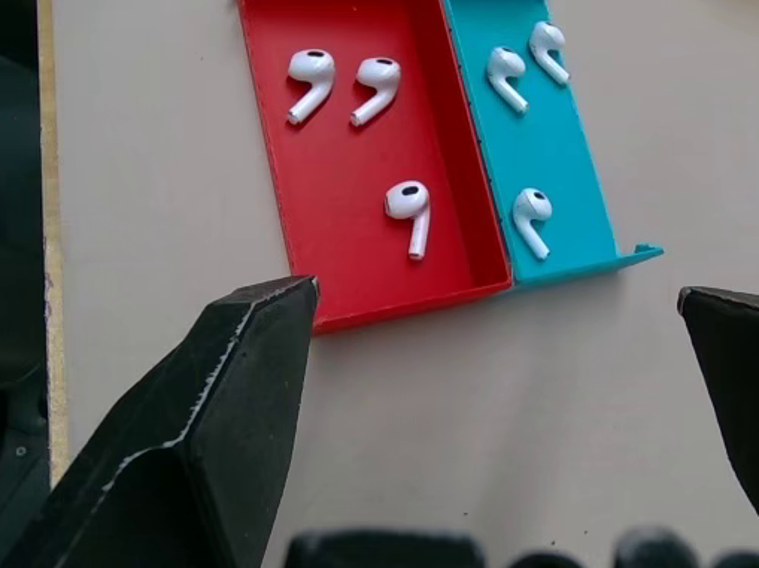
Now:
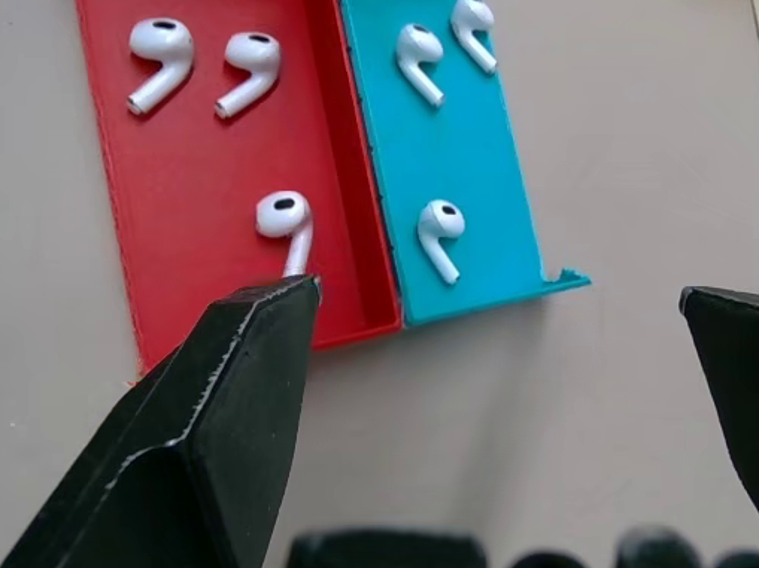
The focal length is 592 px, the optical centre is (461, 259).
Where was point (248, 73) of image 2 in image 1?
[375, 90]
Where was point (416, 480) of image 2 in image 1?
[523, 424]
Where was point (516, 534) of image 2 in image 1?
[610, 475]
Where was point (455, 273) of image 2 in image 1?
[545, 250]
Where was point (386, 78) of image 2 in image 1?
[481, 90]
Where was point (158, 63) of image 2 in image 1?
[309, 84]
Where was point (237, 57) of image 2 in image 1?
[367, 77]
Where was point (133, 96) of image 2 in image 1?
[292, 109]
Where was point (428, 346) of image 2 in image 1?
[526, 311]
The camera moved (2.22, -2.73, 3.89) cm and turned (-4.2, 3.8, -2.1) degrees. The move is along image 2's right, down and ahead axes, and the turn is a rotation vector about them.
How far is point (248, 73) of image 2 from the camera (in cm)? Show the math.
Same point in image 1: (375, 90)
Lens distortion: small
Corrected for the turn = (375, 90) rotated by (4.2, -3.8, 2.1) degrees = (339, 36)
Parallax in x = 339 - 248 = 91 px
Pixels from centre = 339 - 461 = -122 px
Depth = (focal length * move right - pixels from centre * move ahead) / parallax = (592 * 2.22 - (-122) * 3.89) / 91 = (1314.24 - (-474.58)) / 91 = 1788.82 / 91 = 19.7 cm
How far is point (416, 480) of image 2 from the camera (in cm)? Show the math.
Same point in image 1: (523, 424)
Lens distortion: small
Corrected for the turn = (523, 424) rotated by (4.2, -3.8, 2.1) degrees = (478, 379)
Parallax in y = 379 - 480 = -101 px
Pixels from centre = 379 - 259 = 120 px
Depth = (focal length * move down - pixels from centre * move ahead) / parallax = (592 * (-2.73) - 120 * 3.89) / (-101) = (-1616.16 - 466.8) / (-101) = -2082.96 / (-101) = 20.6 cm
